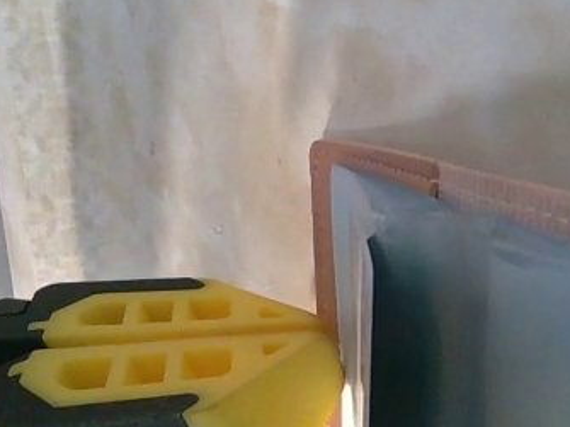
the spot at (450, 87) camera distance = 0.120 m
est. distance the spot at (506, 130) to the spot at (303, 373) = 0.066 m
more distant: the spot at (504, 97) or the spot at (82, 53) = The spot at (82, 53)
the spot at (123, 41) distance from viewpoint = 0.268 m
camera depth of the spot at (303, 373) = 0.141 m
